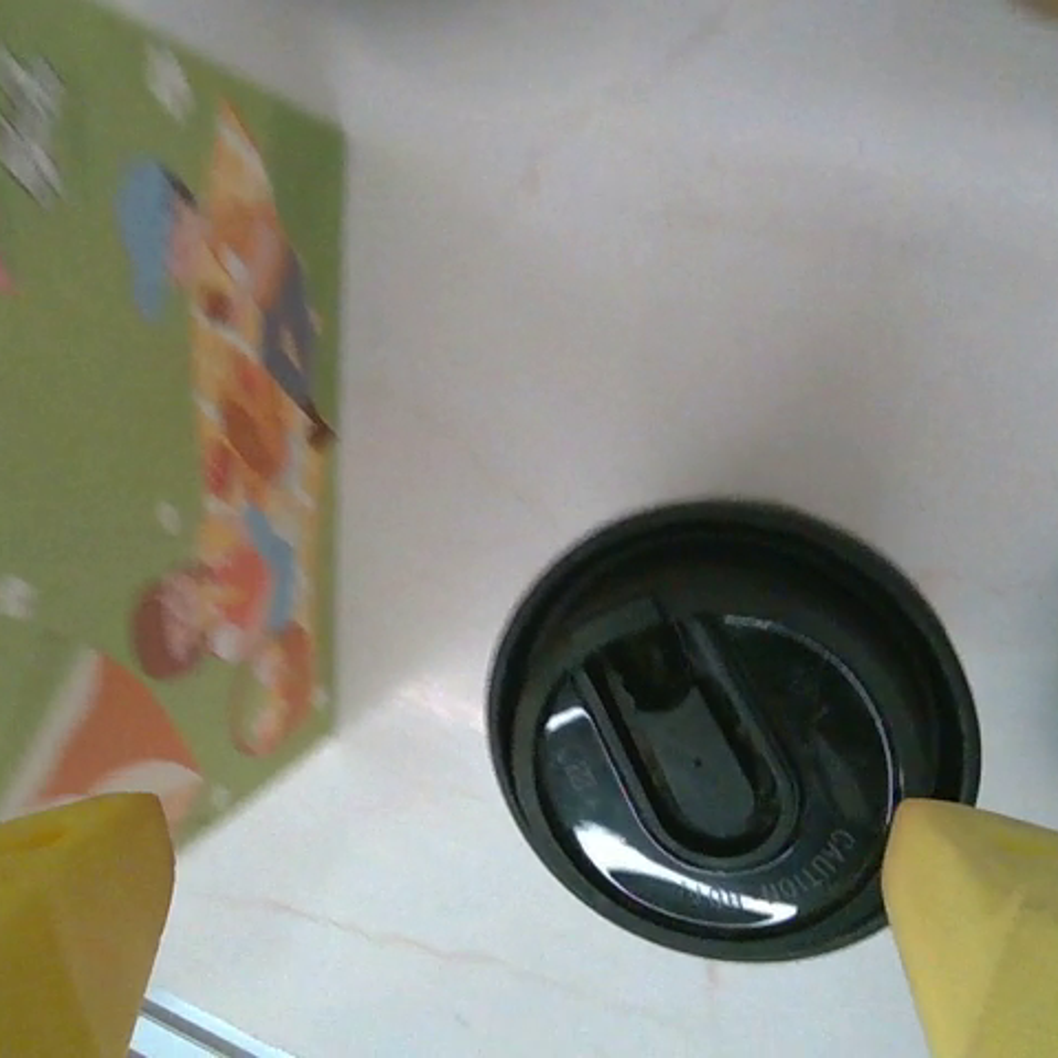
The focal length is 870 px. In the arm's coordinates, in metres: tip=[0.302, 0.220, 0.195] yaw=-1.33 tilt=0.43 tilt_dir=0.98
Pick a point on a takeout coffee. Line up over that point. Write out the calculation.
Takeout coffee: at (732, 728)
Where the gripper would land: (631, 675)
Gap right in the image ≈ 0.018 m
Gap up in the image ≈ -0.007 m
Image right, in the arm's axes = (cos(yaw), sin(yaw)) = (cos(-1.33), sin(-1.33)) = (0.238, -0.971)
Image up, in the arm's axes = (-sin(yaw), cos(yaw)) = (0.971, 0.238)
Move = gap right · image right + gap up · image up = 0.018 · (0.238, -0.971) + (-0.007) · (0.971, 0.238) = (-0.003, -0.019) m
Goal = tip + move = (0.302, 0.220) + (-0.003, -0.019) = (0.299, 0.201) m
Distance to move = √((-0.003)² + (-0.019)²) = 0.019 m
Already lined up (within 0.02 m)? 0.019 < 0.02, so yes
